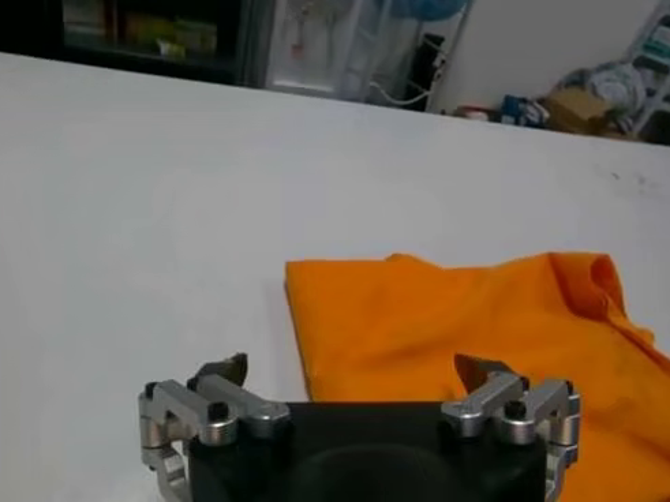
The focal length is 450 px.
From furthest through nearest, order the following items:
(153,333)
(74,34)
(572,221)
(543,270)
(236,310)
1. (74,34)
2. (572,221)
3. (543,270)
4. (236,310)
5. (153,333)

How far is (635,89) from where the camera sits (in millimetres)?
2303

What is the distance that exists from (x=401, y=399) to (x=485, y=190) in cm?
33.6

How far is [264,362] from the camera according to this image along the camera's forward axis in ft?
0.842

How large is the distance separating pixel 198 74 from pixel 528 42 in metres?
1.608

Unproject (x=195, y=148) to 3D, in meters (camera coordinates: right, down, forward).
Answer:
(-0.133, -0.098, 0.428)

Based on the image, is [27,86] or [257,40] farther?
[257,40]

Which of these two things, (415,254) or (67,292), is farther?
(415,254)

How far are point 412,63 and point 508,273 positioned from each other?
6.194ft

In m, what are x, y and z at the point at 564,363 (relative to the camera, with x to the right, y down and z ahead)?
(0.148, 0.073, 0.291)

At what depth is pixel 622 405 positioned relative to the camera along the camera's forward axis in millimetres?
269

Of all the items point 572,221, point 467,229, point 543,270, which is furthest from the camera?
point 572,221

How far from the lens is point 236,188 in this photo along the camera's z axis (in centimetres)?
39.1

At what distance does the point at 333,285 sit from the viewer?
308 millimetres

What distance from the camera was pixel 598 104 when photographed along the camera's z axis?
2229mm

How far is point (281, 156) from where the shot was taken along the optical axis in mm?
456

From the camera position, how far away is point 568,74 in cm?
239.9

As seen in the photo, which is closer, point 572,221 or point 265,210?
point 265,210

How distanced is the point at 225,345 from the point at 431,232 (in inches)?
8.99

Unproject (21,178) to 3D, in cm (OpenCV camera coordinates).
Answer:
(-23.4, -5.4, 32.8)

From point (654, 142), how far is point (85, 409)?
10.027 ft

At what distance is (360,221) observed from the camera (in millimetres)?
399

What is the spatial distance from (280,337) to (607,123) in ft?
8.385
